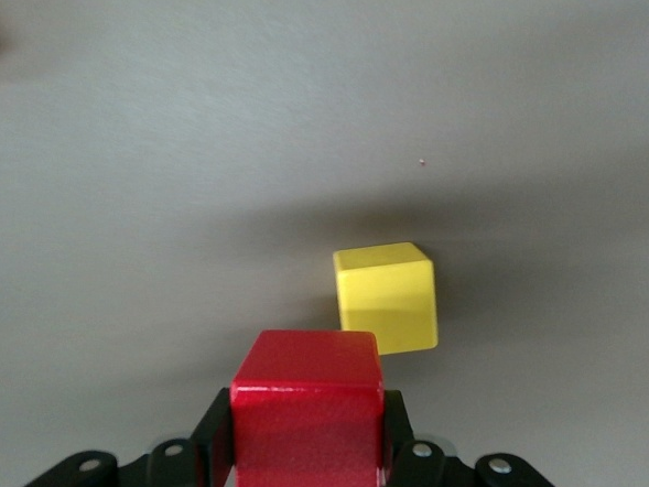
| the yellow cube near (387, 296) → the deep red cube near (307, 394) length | 3.9 in |
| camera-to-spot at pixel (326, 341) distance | 6.5 in |
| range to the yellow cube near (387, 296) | 8.7 in |
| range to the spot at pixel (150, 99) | 9.3 in |
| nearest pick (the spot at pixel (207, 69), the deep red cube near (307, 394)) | The deep red cube near (307, 394) |
